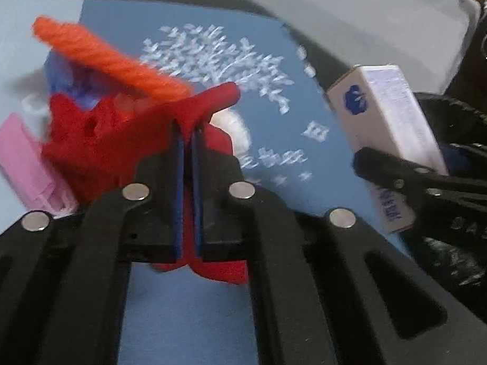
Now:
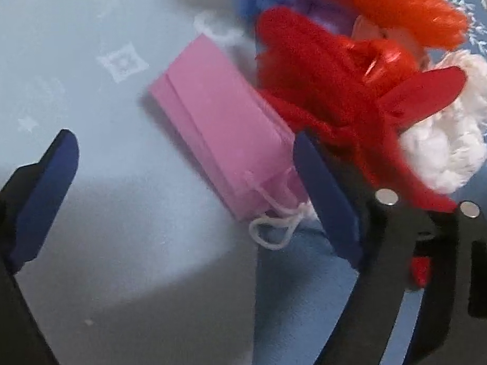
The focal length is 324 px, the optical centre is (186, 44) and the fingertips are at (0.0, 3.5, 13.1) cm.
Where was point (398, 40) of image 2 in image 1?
[142, 108]
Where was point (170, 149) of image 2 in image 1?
[3, 184]
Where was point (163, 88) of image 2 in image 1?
out of view
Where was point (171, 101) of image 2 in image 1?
[0, 154]
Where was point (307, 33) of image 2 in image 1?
[68, 110]
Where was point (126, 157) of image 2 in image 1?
out of view
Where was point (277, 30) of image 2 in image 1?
[55, 108]
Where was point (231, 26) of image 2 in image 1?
[44, 102]
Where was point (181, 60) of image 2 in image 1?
[0, 129]
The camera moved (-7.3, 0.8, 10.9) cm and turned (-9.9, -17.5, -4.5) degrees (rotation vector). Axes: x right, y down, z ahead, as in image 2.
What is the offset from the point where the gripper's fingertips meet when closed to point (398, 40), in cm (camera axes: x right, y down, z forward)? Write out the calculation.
In image 1: (142, 108)
Lens distortion: too large to triangulate
Estimated depth ≈ 15.0 cm
Right of the camera ≈ 11.6 cm
Down from the camera ≈ -0.2 cm
Offset = (right, down, depth) - fingertips = (11.6, -0.2, 15.0) - (0.0, 3.5, 13.1) = (11.6, -3.7, 1.9) cm
Would the fingertips close on that exact spot? no
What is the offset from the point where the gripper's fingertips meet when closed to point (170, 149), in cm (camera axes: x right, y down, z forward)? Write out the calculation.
In image 1: (3, 184)
Lens distortion: too large to triangulate
Estimated depth ≈ 14.8 cm
Right of the camera ≈ -0.8 cm
Down from the camera ≈ 5.0 cm
Offset = (right, down, depth) - fingertips = (-0.8, 5.0, 14.8) - (0.0, 3.5, 13.1) = (-0.8, 1.5, 1.7) cm
Would the fingertips close on that exact spot? no
